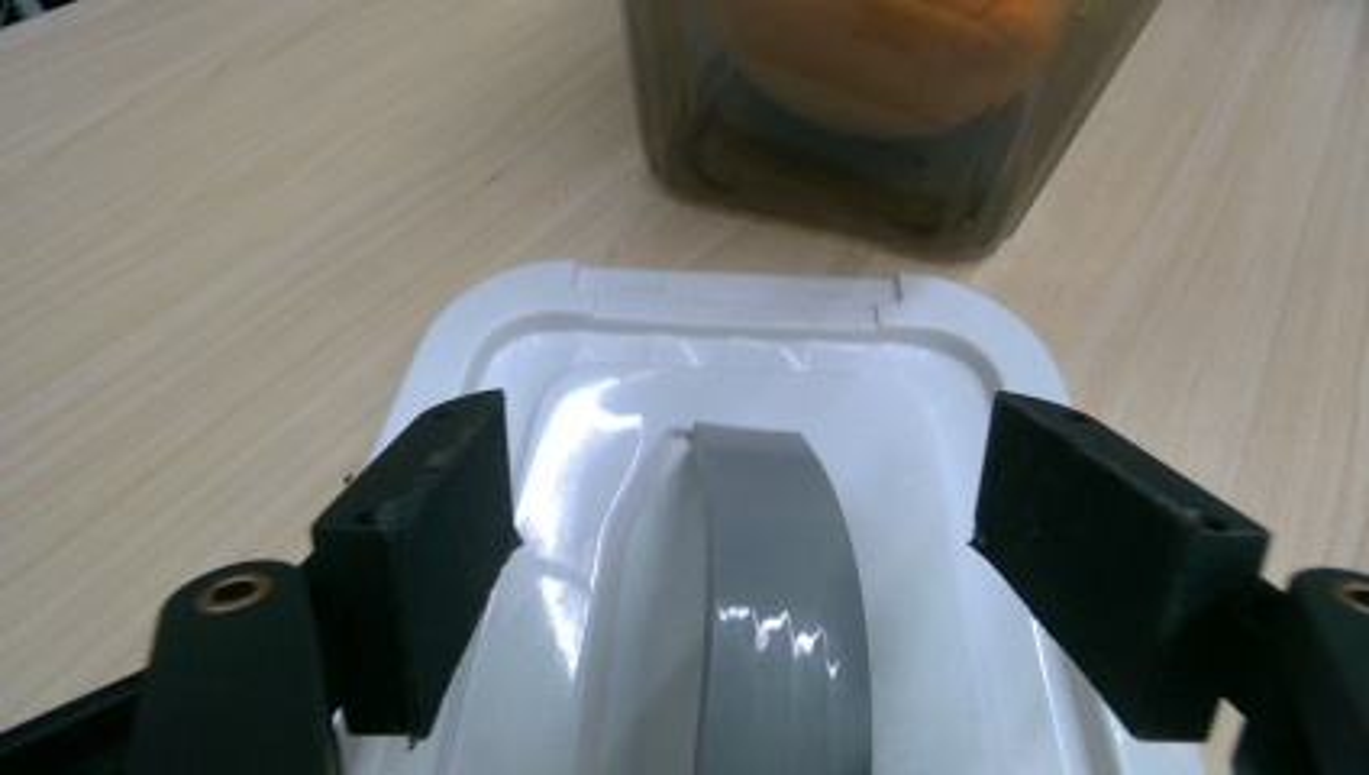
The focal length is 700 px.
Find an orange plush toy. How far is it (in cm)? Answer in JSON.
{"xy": [886, 69], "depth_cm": 17.3}
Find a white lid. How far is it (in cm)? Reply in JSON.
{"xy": [631, 353], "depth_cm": 19.6}
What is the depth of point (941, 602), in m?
0.15
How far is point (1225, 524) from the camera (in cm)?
6.6
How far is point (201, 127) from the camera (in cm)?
26.5
